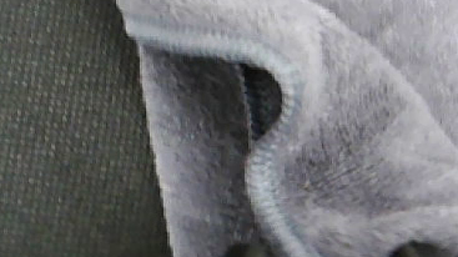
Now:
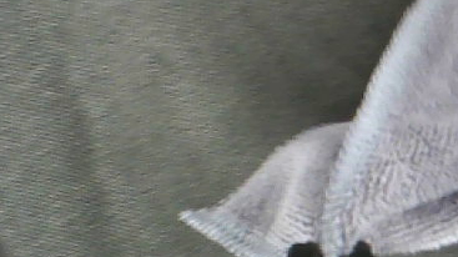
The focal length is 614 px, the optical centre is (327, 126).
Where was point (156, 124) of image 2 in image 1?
out of view
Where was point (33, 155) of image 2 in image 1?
out of view
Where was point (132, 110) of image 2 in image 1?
out of view
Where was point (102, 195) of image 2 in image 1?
out of view
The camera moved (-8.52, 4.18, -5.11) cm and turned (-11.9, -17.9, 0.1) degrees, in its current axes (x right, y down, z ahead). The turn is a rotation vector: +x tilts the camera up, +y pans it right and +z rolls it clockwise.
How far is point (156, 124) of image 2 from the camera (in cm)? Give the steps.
Match in image 1: out of view, so can't triangulate
Estimated depth ≈ 24.4 cm
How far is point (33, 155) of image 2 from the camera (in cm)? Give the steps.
Match in image 1: out of view, so can't triangulate
Estimated depth ≈ 25.4 cm
